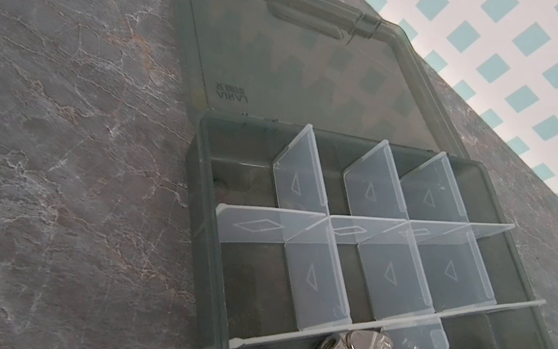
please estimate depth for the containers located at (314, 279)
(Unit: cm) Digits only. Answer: 23.0
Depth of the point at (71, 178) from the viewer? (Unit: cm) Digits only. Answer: 21.4
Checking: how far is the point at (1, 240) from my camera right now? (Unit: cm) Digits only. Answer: 18.2
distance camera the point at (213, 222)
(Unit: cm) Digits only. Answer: 19.3
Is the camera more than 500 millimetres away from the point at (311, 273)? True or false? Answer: false
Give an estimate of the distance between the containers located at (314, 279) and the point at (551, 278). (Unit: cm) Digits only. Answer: 38.4
